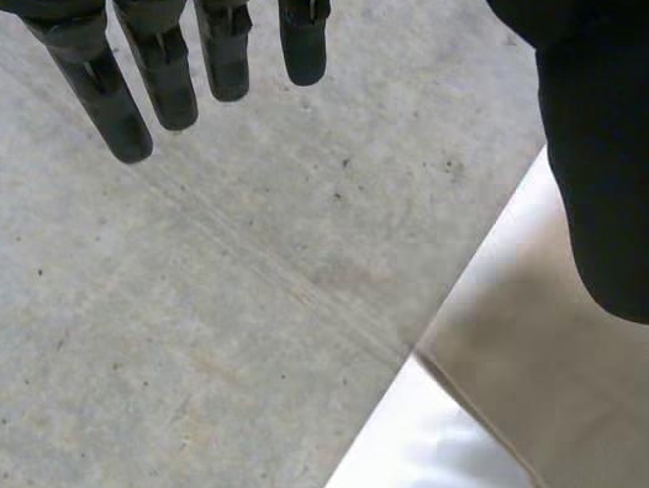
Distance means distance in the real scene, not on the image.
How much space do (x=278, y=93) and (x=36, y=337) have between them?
33.3 centimetres

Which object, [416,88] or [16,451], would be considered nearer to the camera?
[16,451]

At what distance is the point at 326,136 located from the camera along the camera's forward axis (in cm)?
52.0

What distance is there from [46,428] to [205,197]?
244 millimetres

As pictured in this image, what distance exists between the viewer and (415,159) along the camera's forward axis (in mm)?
533

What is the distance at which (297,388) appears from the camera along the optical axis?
43.9 centimetres

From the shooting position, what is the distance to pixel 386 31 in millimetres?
575

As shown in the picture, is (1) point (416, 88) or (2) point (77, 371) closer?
(2) point (77, 371)

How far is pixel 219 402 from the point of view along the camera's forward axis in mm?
422

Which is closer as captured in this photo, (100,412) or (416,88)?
(100,412)

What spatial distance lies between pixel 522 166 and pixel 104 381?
1.598 ft

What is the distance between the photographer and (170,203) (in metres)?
0.466

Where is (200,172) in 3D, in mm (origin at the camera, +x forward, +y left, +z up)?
(481, 123, 70)

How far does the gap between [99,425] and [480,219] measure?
1.384ft

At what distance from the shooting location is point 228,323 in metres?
0.444

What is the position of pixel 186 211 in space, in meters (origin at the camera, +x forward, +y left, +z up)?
(0.467, 0.132, 0.031)

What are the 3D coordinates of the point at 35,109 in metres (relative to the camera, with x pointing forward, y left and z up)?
(0.468, 0.279, 0.130)

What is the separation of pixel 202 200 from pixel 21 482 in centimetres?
28.3

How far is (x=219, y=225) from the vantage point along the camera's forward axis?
469 millimetres

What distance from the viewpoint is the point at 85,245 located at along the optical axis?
1.442ft

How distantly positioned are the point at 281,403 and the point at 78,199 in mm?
267
